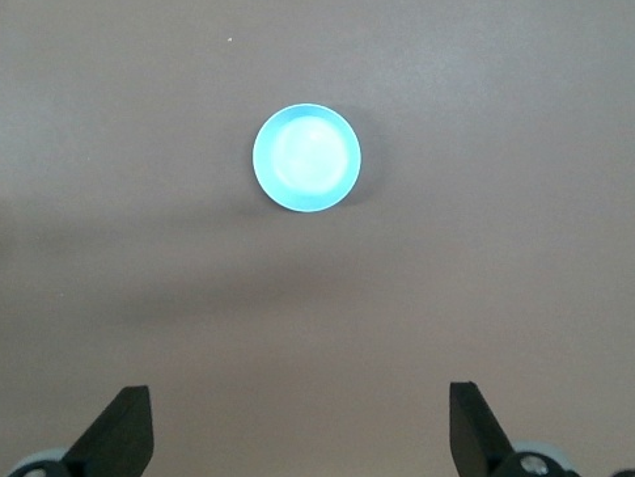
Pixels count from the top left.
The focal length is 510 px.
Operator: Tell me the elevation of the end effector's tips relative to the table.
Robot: ~0.456 metres.
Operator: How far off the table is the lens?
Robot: ~0.608 metres.
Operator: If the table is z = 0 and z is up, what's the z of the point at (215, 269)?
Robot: ~0.000 metres.
